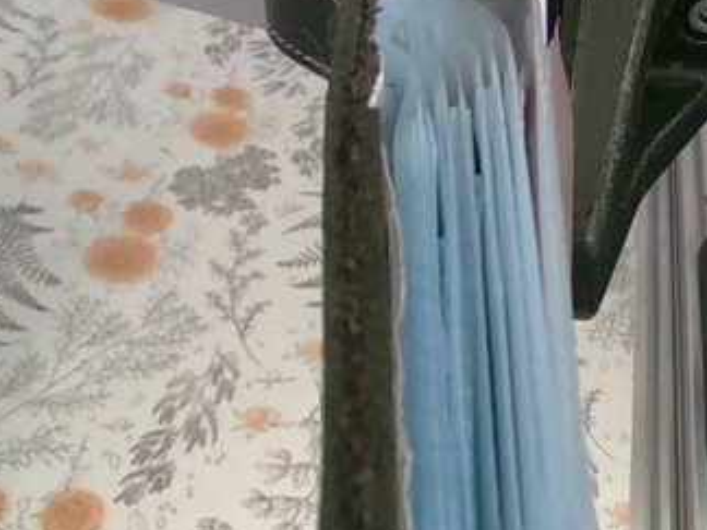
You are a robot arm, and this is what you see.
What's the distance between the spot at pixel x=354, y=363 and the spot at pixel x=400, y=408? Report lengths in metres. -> I get 0.005 metres.
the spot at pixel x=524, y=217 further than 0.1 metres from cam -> No.
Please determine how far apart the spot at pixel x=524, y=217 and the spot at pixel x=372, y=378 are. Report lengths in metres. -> The distance is about 0.023 metres.
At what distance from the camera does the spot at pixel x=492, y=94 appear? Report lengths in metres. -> 0.088 metres, roughly.
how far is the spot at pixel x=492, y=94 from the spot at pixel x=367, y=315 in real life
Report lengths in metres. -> About 0.027 metres apart.
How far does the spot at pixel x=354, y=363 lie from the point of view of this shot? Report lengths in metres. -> Around 0.072 metres.
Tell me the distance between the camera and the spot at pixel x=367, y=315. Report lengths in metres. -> The spot at pixel x=367, y=315 sits about 0.074 metres away.
